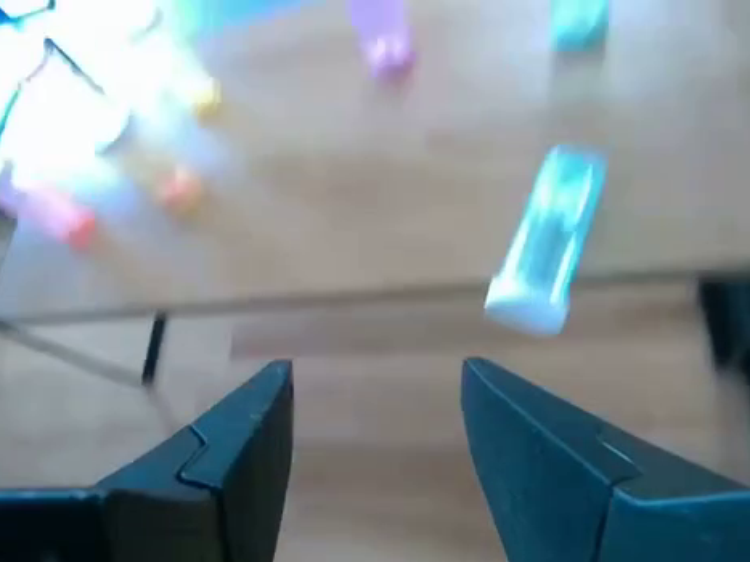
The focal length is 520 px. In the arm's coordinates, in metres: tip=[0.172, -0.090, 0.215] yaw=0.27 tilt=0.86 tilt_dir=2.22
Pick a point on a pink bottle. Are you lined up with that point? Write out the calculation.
Pink bottle: pixel (392, 61)
Spot straight below the gripper: (462, 434)
Gap right in the picture ≈ -0.018 m
Gap up in the picture ≈ 0.182 m
Picture right, in the arm's axes = (cos(yaw), sin(yaw)) = (cos(0.27), sin(0.27)) = (0.964, 0.267)
Picture up, in the arm's axes = (-sin(yaw), cos(yaw)) = (-0.267, 0.964)
Move = gap right · picture right + gap up · picture up = -0.018 · (0.964, 0.267) + 0.182 · (-0.267, 0.964) = (-0.066, 0.171) m
Goal = tip + move = (0.172, -0.090) + (-0.066, 0.171) = (0.106, 0.081) m
Distance to move = √((-0.066)² + 0.171²) = 0.183 m
Lined up (within 0.02 m)? 0.183 ≥ 0.02, so no
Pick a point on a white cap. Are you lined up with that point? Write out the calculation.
White cap: pixel (524, 307)
Spot straight below the gripper: (462, 434)
Gap right in the picture ≈ 0.026 m
Gap up in the picture ≈ 0.039 m
Picture right, in the arm's axes = (cos(yaw), sin(yaw)) = (cos(0.27), sin(0.27)) = (0.964, 0.267)
Picture up, in the arm's axes = (-sin(yaw), cos(yaw)) = (-0.267, 0.964)
Move = gap right · picture right + gap up · picture up = 0.026 · (0.964, 0.267) + 0.039 · (-0.267, 0.964) = (0.015, 0.045) m
Goal = tip + move = (0.172, -0.090) + (0.015, 0.045) = (0.187, -0.045) m
Distance to move = √(0.015² + 0.045²) = 0.047 m
Lined up (within 0.02 m)? 0.047 ≥ 0.02, so no
